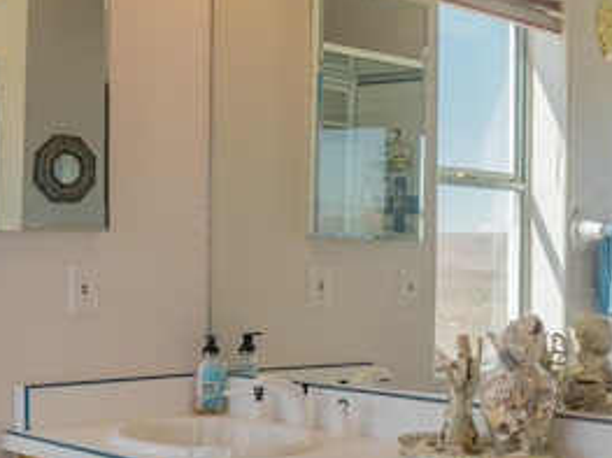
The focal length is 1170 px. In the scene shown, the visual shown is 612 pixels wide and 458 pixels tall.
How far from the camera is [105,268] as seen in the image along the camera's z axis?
2683 millimetres

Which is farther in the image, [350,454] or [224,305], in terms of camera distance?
[224,305]

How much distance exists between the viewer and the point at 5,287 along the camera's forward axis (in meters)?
2.53

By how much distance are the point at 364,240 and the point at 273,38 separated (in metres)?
0.54

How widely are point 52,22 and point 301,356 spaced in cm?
93

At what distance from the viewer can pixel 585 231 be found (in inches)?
87.2

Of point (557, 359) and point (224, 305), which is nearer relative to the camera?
point (557, 359)

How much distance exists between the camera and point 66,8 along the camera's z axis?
2.59 m

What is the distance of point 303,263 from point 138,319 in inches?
16.0

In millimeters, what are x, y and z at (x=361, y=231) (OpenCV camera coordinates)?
(128, 6, 2681)

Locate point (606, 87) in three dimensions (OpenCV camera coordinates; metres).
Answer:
(0.57, -0.27, 2.22)

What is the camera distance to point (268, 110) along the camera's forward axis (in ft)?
9.25

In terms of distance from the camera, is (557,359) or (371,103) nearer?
(557,359)

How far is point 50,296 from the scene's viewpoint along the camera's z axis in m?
2.60

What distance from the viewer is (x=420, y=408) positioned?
2396mm

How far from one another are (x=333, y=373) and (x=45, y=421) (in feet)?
2.12

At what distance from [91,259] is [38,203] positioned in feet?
0.64

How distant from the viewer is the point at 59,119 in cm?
258

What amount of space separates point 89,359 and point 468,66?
106 centimetres

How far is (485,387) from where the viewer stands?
209cm

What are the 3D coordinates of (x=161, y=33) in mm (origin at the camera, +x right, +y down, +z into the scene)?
(-339, -458, 2791)
